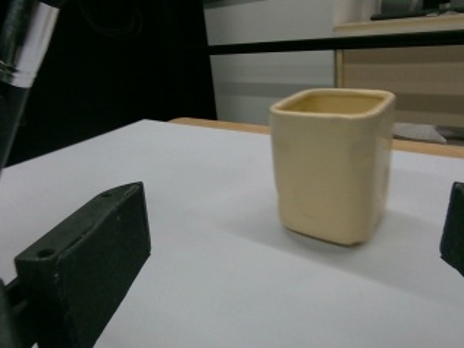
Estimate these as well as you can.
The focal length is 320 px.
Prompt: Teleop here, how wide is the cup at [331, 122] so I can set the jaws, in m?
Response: Around 0.092 m

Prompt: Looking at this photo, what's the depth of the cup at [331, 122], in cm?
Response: Around 20.7 cm

